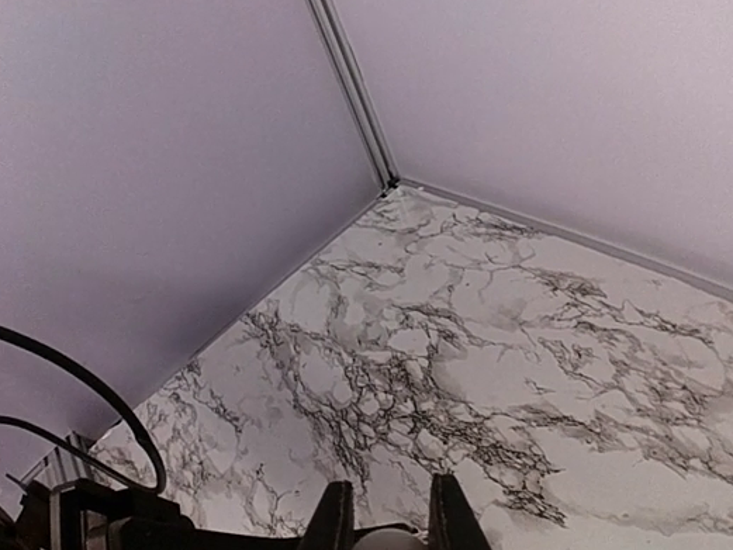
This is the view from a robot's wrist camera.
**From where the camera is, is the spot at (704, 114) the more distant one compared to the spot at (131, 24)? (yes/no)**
no

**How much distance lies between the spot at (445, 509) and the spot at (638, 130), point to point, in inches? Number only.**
20.4

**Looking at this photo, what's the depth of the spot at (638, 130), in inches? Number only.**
18.2

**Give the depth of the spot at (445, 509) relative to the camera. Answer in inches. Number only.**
3.1

